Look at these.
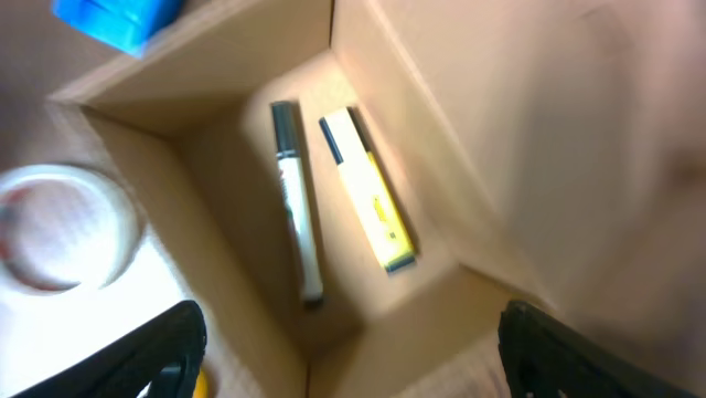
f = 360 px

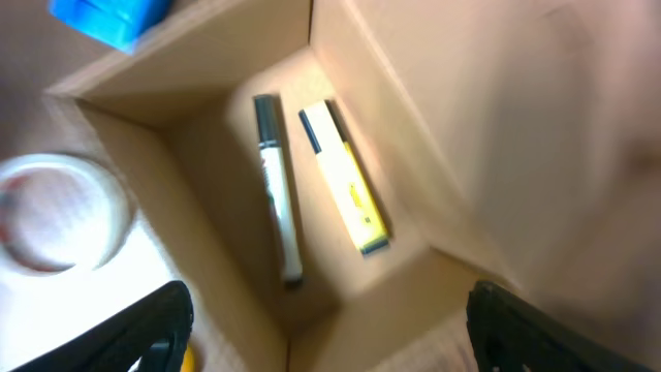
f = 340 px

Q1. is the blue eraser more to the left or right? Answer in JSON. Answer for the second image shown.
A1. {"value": "left"}

